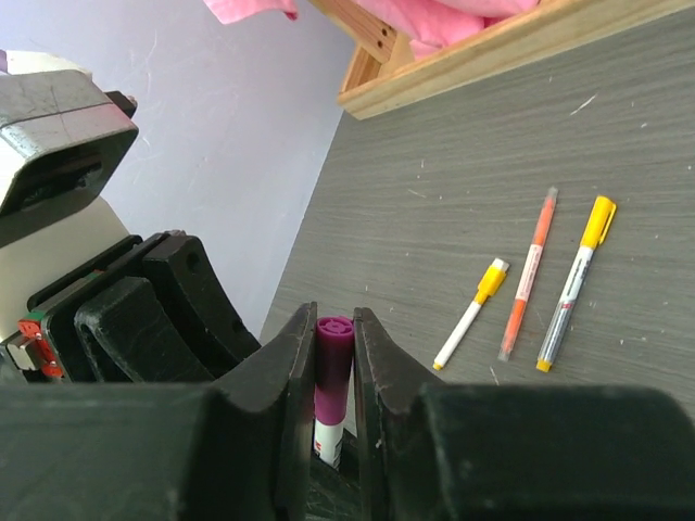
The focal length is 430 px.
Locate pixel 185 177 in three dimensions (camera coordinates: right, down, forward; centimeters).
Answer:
(-24.5, -13.8, 66.5)

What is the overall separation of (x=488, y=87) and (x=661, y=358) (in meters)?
0.322

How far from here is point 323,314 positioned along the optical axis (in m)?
0.549

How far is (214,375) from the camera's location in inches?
6.31

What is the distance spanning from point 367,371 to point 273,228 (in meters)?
0.689

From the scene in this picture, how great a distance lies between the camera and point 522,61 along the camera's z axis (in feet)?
1.411

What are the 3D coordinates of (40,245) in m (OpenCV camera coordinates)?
(-0.095, -0.006, 0.134)

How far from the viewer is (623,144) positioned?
1.073 feet

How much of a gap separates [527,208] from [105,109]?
0.341 metres

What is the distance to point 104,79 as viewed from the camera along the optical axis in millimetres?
591

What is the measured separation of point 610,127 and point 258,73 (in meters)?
0.561

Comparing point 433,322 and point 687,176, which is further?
point 433,322

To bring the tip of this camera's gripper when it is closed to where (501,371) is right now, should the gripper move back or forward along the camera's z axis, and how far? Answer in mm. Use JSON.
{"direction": "forward", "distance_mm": 192}

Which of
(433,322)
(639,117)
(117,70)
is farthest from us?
(117,70)

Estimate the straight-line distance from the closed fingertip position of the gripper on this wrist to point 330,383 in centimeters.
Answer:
2.5

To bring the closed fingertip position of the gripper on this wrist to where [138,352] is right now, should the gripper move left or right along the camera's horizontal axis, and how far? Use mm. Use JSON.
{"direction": "left", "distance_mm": 60}

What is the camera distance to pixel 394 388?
7.8 centimetres

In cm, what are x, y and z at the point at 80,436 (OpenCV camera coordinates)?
(-2.0, 1.3, 3.2)

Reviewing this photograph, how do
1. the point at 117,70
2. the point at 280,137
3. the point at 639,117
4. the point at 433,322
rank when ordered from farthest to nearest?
1. the point at 280,137
2. the point at 117,70
3. the point at 433,322
4. the point at 639,117

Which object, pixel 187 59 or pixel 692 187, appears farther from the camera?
pixel 187 59

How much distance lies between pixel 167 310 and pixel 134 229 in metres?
0.540

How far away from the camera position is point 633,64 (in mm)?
343

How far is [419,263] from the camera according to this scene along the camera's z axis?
1.474 ft

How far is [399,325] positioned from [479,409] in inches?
16.40

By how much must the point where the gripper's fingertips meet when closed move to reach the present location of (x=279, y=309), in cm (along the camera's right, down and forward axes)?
(-9.0, 4.8, 48.6)

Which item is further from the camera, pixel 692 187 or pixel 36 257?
pixel 692 187

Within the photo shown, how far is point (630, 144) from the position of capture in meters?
0.323
